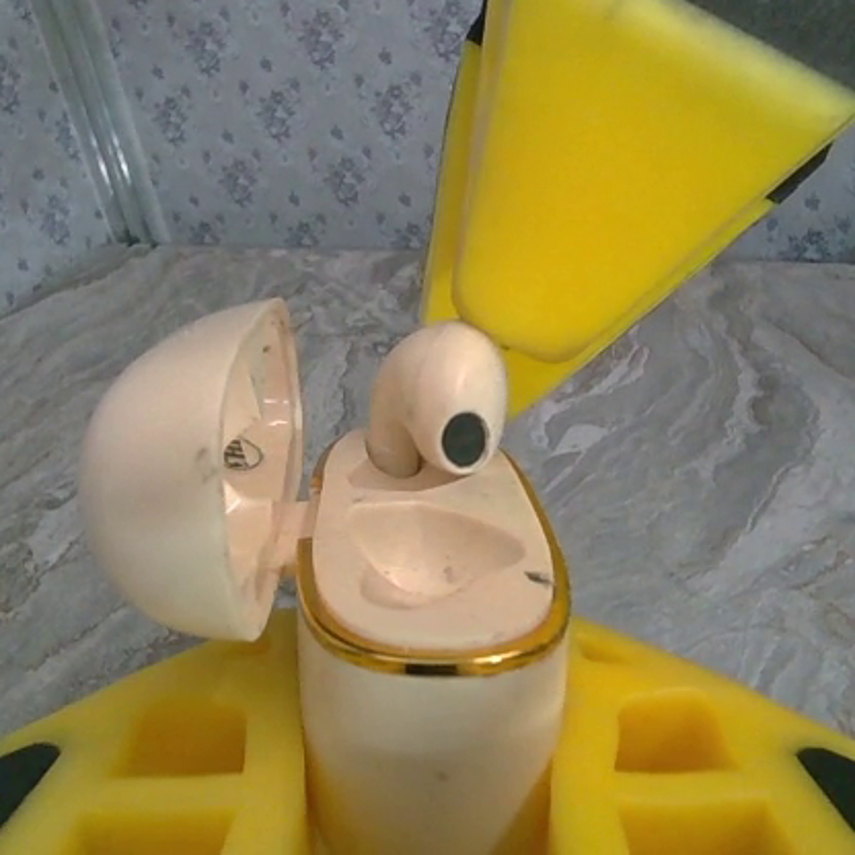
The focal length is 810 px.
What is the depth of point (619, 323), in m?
0.088
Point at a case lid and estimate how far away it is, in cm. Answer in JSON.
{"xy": [190, 473], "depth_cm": 5.9}
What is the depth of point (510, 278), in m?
0.086
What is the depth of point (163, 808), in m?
0.055
